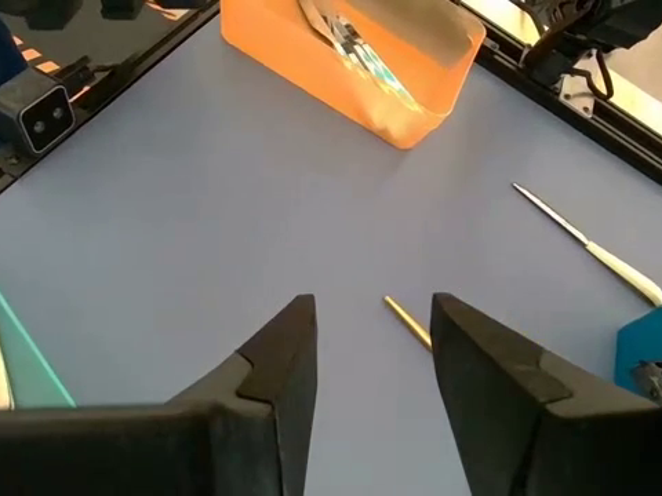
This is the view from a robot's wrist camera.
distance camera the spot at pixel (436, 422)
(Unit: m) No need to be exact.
0.35 m
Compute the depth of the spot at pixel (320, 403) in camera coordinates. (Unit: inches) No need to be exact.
13 in
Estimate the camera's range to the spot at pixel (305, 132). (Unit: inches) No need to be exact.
17 in
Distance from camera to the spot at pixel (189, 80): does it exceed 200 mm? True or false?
true
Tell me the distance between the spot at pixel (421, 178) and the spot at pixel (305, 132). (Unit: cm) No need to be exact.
13 cm
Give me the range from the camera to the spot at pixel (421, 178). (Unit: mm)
463 mm
